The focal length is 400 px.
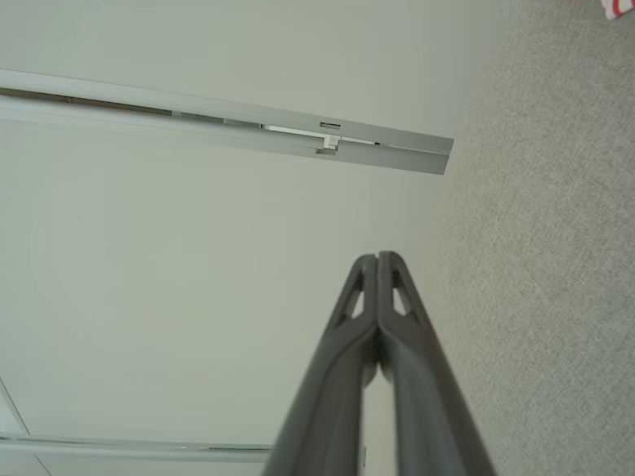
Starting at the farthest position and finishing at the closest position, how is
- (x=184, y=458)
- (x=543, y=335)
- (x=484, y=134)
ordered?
(x=184, y=458) > (x=484, y=134) > (x=543, y=335)

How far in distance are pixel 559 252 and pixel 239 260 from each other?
75.0cm

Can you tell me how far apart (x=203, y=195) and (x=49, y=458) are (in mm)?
1066

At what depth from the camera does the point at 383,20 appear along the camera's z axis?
1.998 ft

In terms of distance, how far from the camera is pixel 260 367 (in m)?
1.08

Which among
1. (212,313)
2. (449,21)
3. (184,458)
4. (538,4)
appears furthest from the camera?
(184,458)

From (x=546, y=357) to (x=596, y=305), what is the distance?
0.151 ft

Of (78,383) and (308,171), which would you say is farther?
(78,383)

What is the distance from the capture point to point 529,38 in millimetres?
259

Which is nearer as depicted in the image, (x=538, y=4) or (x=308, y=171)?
(x=538, y=4)

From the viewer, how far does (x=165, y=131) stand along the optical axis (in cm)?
73.8

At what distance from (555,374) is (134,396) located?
1201mm

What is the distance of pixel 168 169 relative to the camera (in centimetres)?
77.7

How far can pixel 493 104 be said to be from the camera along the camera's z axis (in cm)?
30.4

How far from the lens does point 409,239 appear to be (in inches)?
33.06

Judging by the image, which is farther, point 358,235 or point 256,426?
point 256,426

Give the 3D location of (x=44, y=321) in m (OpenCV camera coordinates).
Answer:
(-0.640, 0.196, 1.008)

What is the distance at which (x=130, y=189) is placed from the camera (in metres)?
0.80

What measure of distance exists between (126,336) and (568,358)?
3.408 feet

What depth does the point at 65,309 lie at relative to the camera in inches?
38.67

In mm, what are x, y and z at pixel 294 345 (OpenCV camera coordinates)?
(-55, 273, 1030)

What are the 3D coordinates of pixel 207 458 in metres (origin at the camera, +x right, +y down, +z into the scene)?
(-0.341, 0.690, 1.295)

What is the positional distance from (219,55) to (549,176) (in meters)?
0.59
